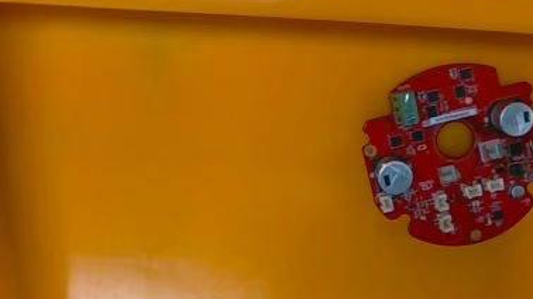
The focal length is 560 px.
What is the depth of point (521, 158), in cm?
27.5
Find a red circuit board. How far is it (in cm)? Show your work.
Location: (489, 189)
Opposite edges: (439, 66), (475, 243)
Size in the image = √((475 − 439)² + (243 − 66)²) = 181 px
Physical size ≈ 9.1 cm
Distance from the camera = focal length × physical size / size in the image = 560 × 9.1 / 181 = 28.2 cm
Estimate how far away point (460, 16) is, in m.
0.20
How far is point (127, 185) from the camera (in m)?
0.28
